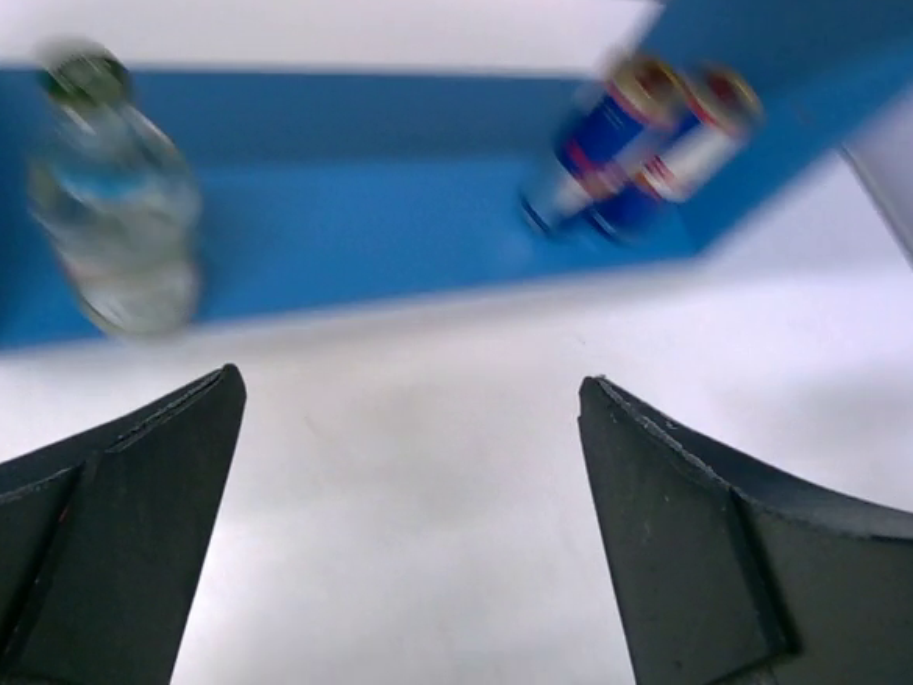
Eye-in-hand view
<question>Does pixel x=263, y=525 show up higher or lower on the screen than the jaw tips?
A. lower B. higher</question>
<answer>A</answer>
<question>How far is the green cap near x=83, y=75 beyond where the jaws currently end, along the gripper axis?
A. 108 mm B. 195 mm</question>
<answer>A</answer>
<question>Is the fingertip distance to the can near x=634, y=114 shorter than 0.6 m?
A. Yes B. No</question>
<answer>A</answer>
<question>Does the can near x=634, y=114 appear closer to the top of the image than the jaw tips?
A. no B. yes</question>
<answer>B</answer>
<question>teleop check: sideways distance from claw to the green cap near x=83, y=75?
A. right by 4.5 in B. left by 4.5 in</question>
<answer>B</answer>
